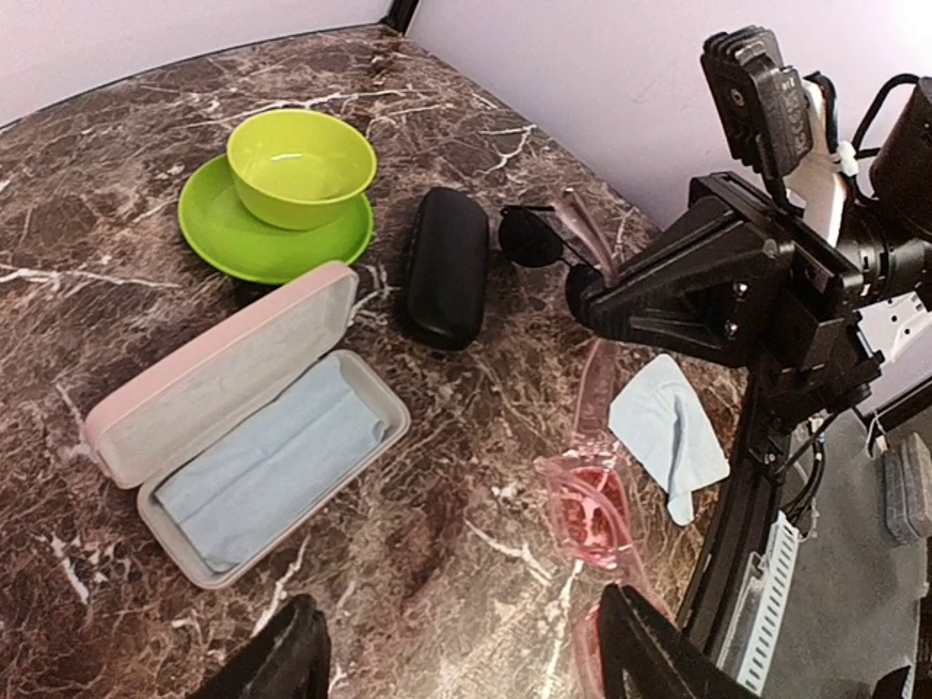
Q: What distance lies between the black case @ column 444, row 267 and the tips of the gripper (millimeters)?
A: The fingertips are 291 mm from the black case @ column 444, row 267.
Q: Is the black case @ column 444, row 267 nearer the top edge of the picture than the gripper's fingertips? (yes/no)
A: Yes.
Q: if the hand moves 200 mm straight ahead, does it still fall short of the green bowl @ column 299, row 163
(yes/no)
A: Yes
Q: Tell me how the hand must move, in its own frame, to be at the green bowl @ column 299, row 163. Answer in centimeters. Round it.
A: In the end effector's own frame, reaching the green bowl @ column 299, row 163 takes a move of 13 cm to the left, 7 cm up and 35 cm forward.
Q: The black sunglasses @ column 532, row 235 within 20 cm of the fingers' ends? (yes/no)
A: No
